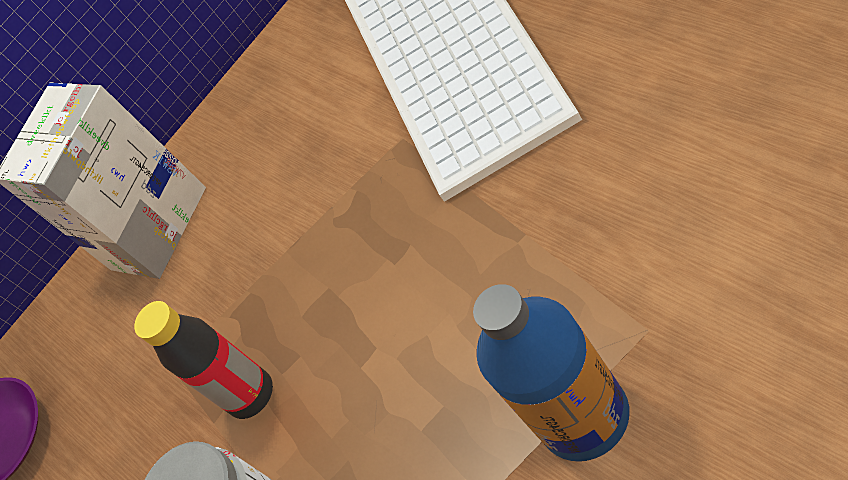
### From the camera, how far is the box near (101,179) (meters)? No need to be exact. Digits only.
0.96

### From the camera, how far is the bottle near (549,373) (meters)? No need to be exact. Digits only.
0.67

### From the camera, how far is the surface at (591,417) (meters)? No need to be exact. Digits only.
0.72

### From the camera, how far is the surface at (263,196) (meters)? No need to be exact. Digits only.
1.03

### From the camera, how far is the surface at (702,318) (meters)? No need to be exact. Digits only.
0.78

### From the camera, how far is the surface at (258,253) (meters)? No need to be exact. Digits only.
0.99

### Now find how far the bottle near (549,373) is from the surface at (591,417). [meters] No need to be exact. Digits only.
0.07

